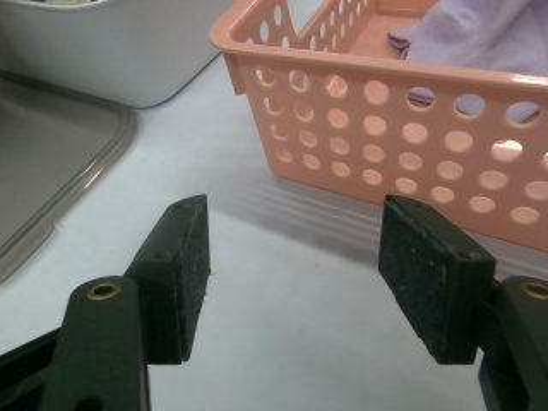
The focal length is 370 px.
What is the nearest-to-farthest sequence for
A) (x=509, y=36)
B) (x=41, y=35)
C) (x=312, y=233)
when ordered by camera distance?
(x=312, y=233)
(x=509, y=36)
(x=41, y=35)

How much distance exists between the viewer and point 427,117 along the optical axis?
12.8 cm

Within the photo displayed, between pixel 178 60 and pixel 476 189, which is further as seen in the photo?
pixel 178 60

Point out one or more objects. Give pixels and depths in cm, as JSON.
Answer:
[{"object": "pink basket", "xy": [435, 110], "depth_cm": 12.4}]

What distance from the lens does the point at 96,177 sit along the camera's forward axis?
23.0cm

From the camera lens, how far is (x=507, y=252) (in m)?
0.16

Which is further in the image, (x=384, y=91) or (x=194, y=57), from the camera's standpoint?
(x=194, y=57)

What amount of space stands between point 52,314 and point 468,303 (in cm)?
18.2

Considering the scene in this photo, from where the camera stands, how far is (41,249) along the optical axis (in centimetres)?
20.4

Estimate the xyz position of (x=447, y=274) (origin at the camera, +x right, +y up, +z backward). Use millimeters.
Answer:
(33, -13, -72)

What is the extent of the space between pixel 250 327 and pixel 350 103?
99 mm

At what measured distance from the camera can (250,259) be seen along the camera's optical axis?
178 mm

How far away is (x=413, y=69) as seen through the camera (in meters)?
0.11

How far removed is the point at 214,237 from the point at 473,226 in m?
0.12

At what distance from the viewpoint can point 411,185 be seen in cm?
15.9

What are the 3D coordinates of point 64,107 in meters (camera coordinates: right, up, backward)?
(-0.164, 0.077, -0.286)

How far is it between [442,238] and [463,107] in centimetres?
6.7

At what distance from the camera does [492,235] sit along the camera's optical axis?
0.526ft
